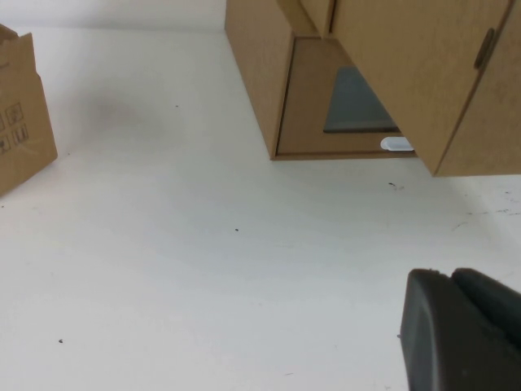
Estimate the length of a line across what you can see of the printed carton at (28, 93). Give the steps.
Actual size: about 13.4 cm
Endpoints: (28, 33), (28, 179)
Size in the image = 179 - 33 = 146 px
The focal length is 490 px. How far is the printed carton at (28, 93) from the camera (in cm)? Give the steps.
Depth = focal length * actual size / size in the image = 490 * 13.4 / 146 = 45.0 cm
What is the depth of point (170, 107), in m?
0.595
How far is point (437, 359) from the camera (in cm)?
5.0
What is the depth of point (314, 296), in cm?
39.4
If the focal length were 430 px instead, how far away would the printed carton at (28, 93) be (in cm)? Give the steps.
Depth = focal length * actual size / size in the image = 430 * 13.4 / 146 = 39.5 cm
